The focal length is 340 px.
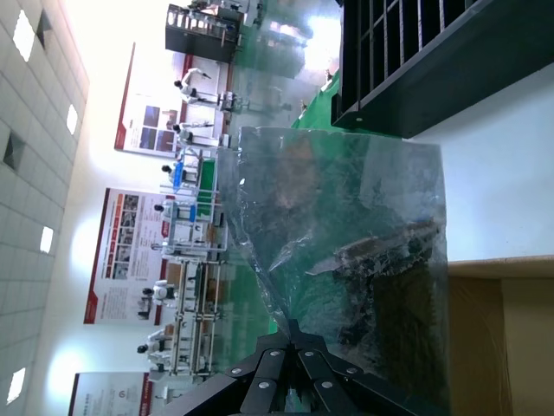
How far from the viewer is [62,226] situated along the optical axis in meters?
6.822

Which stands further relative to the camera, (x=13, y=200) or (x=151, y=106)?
(x=151, y=106)

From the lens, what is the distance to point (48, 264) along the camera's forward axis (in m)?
6.370

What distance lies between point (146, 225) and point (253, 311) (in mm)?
3907

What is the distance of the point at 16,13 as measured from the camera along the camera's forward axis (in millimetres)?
4579

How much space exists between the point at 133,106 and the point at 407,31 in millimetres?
8024

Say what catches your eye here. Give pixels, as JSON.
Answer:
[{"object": "packaging", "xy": [346, 225]}, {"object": "dark graphics card", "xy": [394, 264]}]

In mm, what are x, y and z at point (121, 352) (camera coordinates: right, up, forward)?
(-3115, -2965, 6853)

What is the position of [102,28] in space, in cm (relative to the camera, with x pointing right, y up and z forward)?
(-386.5, 399.7, 754.3)

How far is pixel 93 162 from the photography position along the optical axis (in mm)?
7169

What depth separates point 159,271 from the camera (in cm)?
731.9

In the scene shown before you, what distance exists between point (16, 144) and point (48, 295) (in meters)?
3.186

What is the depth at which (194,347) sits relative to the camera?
6354mm

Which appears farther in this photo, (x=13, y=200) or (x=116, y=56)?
(x=116, y=56)

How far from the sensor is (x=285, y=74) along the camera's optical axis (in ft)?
14.138

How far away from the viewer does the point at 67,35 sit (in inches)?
240.59

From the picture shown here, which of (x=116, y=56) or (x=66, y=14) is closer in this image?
(x=66, y=14)

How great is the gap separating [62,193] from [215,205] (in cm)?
305.1
